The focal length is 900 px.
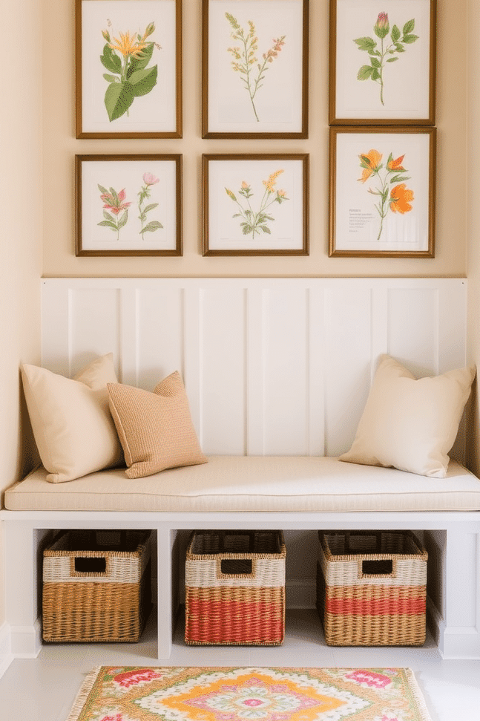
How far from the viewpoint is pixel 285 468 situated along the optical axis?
3.31 meters

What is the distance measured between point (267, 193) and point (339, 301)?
19.9 inches

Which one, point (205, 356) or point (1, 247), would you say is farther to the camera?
point (205, 356)

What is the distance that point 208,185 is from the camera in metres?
3.50

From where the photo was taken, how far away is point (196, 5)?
3497 millimetres

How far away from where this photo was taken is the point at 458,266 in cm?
352

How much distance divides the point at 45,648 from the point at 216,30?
2.36m

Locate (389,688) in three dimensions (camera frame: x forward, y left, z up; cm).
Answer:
(274, -46, -100)

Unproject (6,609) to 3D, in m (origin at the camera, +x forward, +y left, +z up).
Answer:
(2.97, 0.77, -0.82)

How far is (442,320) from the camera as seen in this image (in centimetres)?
351

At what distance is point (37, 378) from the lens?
313cm

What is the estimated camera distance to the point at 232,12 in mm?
3477

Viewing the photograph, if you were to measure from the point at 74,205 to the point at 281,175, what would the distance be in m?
0.82

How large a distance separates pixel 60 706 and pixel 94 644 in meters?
0.45

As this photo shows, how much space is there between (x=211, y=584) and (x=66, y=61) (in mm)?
2059

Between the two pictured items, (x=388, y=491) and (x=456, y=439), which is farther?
(x=456, y=439)

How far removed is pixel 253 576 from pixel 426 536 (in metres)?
0.80

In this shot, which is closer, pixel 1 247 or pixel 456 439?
pixel 1 247

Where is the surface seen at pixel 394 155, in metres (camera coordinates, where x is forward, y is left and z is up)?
(3.50, -0.60, 0.79)

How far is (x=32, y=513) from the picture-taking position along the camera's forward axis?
9.63 ft

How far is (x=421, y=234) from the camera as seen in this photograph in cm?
350
